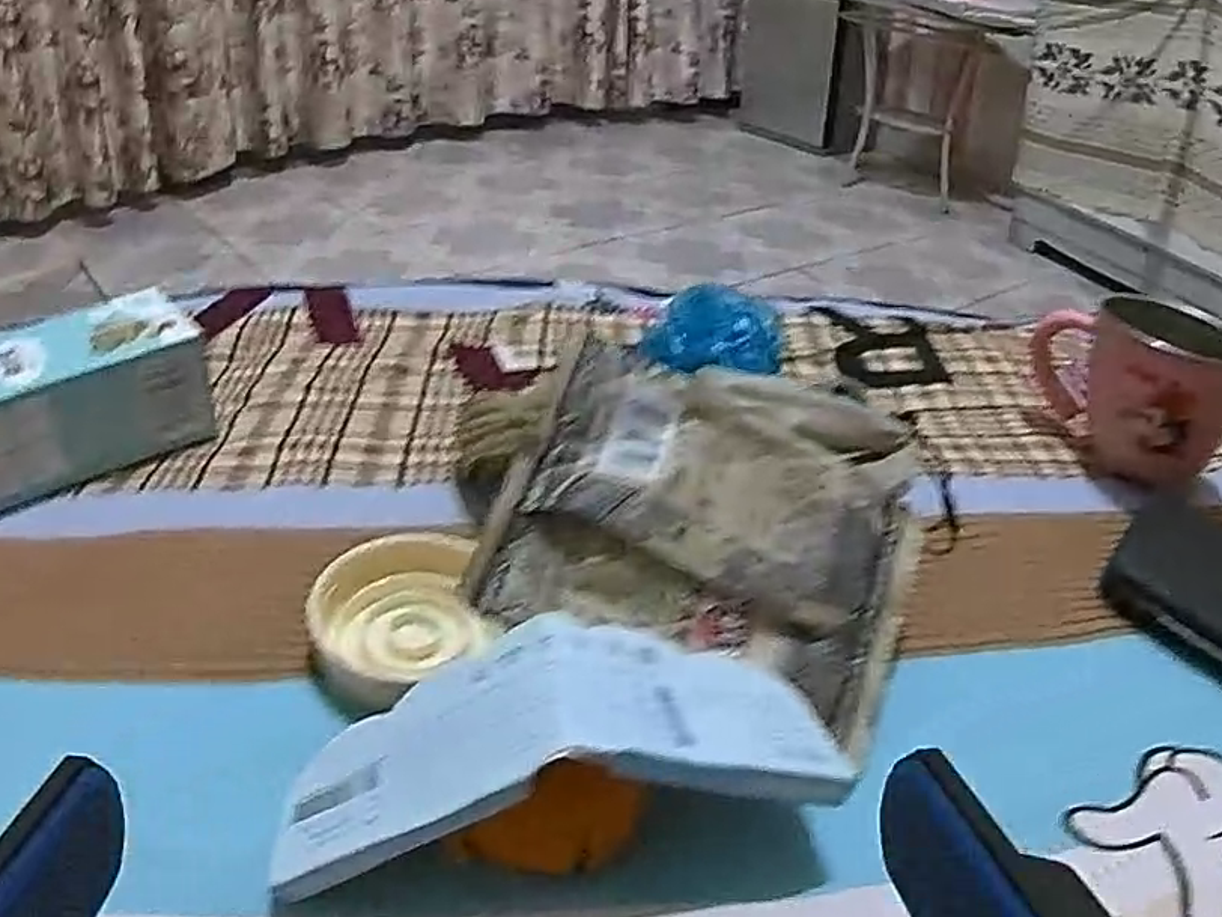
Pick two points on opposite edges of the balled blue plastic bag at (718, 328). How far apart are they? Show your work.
Actual span: about 5.3 cm
Endpoints: (652, 327), (782, 330)
Apparent span = sqrt((782 - 652)^2 + (330 - 327)^2) = 130 px
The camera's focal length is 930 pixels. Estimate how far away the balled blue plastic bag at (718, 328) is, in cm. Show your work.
Distance = focal length * actual span / apparent span = 930 * 5.3 / 130 = 37.9 cm
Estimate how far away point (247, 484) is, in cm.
34.5
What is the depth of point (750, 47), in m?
2.684
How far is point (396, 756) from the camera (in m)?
0.216
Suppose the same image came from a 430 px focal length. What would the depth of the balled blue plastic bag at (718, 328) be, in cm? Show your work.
Distance = focal length * actual span / apparent span = 430 * 5.3 / 130 = 17.5 cm
